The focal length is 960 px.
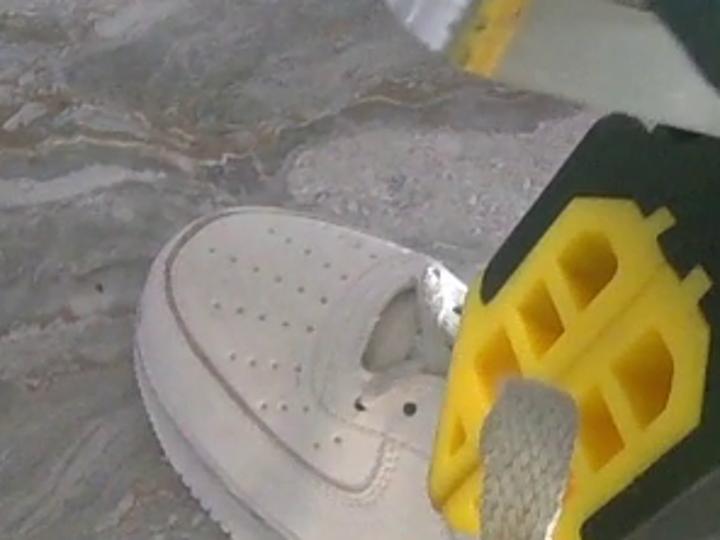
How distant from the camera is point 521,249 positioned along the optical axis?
0.470ft

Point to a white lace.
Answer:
[524, 480]

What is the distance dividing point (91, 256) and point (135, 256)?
1.5cm

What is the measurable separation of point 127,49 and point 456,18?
354mm

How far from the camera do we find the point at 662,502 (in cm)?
11.4

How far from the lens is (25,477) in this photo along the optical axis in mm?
314

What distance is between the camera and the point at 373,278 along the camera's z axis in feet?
0.901

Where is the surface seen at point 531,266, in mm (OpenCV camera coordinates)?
(26, -1, 141)

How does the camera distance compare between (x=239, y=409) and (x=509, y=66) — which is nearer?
(x=509, y=66)

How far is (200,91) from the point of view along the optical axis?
1.276ft

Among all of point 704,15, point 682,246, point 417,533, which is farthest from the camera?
point 417,533

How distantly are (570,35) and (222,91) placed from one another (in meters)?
0.336

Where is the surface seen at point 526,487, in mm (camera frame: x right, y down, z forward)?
(17, 23, 97)

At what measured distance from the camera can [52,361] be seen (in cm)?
33.3

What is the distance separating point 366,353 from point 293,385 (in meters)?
0.023

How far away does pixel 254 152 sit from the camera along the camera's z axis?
14.78 inches

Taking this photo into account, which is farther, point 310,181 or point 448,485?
point 310,181

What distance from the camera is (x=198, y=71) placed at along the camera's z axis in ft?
1.291
